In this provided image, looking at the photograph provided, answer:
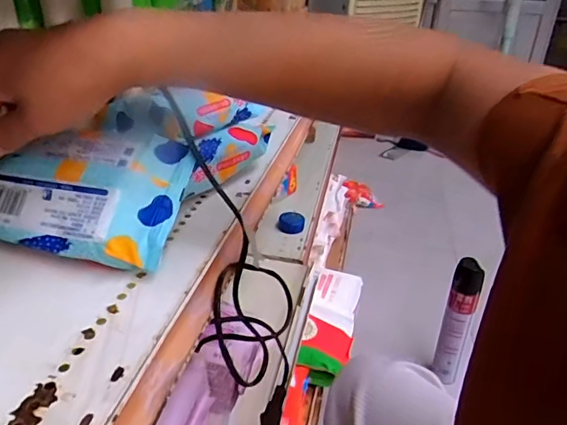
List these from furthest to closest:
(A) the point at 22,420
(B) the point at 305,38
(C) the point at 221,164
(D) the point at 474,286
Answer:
(D) the point at 474,286
(C) the point at 221,164
(B) the point at 305,38
(A) the point at 22,420

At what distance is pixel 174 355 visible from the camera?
0.295 m

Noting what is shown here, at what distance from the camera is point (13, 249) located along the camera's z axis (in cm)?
35.2

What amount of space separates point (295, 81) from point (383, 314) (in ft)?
4.959

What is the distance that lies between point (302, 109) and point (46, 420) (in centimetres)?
23.8

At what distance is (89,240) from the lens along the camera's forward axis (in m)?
0.319

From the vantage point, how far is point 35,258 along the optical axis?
0.344 metres

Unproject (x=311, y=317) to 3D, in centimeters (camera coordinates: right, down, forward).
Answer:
(6.5, 24.2, 110.5)

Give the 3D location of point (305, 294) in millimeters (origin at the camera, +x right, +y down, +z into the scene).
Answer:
(37, 137, 808)

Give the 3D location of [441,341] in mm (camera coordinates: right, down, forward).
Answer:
(378, 308, 1150)

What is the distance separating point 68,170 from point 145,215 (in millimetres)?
66

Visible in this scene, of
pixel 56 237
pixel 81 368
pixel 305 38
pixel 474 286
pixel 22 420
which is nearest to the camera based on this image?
pixel 22 420

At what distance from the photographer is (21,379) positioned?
0.254 m

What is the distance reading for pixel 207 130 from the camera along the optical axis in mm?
429

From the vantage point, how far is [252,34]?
0.298 meters

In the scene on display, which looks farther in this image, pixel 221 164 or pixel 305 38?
pixel 221 164

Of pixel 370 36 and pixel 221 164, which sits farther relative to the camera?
pixel 221 164

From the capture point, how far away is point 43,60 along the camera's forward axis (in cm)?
28.6

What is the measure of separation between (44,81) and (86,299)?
139mm

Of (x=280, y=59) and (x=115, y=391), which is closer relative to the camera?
(x=115, y=391)

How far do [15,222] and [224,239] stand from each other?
0.150 m

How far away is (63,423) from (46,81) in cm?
19.4

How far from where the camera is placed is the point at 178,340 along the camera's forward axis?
0.304 m
